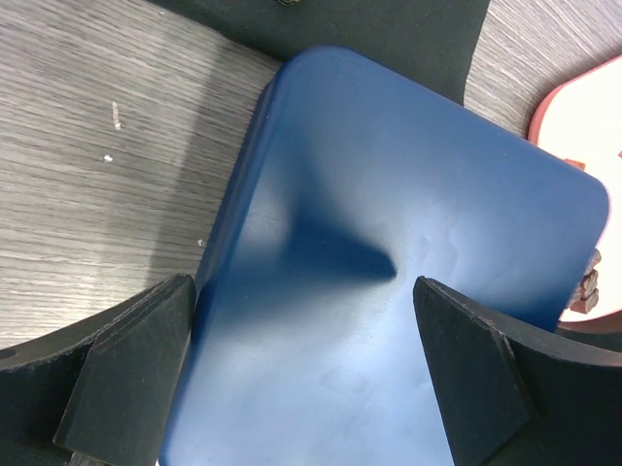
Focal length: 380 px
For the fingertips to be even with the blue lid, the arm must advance 24mm.
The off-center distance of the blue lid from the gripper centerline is 26mm to the right.
